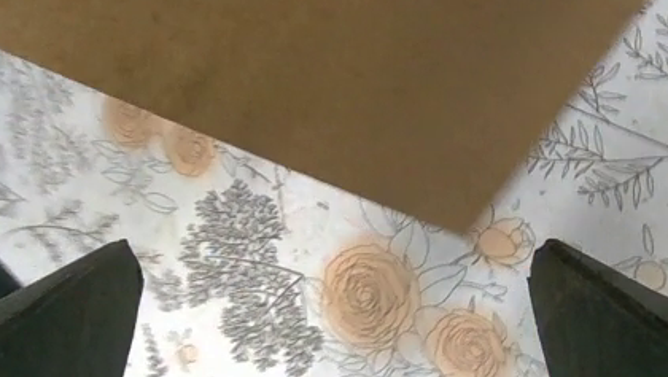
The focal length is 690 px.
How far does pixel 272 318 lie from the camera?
279 millimetres

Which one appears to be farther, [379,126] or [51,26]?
[379,126]

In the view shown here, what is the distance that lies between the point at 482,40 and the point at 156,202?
18.6cm

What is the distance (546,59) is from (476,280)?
0.083 m

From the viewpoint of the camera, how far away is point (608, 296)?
0.107m

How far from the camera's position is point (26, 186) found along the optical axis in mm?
358

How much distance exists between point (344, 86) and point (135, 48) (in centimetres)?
5.0

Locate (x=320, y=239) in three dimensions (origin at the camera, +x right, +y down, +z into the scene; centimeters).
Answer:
(-0.5, 2.0, 27.0)

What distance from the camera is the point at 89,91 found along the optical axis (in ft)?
1.112

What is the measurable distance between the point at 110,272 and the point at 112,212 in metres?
0.204

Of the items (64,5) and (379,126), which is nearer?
(64,5)

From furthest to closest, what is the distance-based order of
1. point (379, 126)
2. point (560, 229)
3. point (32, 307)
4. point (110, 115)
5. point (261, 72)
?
point (110, 115)
point (560, 229)
point (379, 126)
point (261, 72)
point (32, 307)

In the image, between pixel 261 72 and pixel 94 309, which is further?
pixel 261 72

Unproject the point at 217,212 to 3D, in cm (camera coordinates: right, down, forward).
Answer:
(-5.0, 1.0, 29.5)

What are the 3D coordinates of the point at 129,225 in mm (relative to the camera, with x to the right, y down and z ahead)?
(-95, 17, 320)

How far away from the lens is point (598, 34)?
202 millimetres

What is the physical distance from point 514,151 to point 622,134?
0.129 feet

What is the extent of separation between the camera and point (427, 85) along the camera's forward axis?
0.174 metres

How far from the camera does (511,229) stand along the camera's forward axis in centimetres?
23.3

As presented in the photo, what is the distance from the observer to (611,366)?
0.106 meters

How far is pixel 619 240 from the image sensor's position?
21.6cm

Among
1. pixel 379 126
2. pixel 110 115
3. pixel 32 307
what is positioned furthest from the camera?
pixel 110 115

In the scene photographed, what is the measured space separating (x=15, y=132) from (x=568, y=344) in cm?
32.6
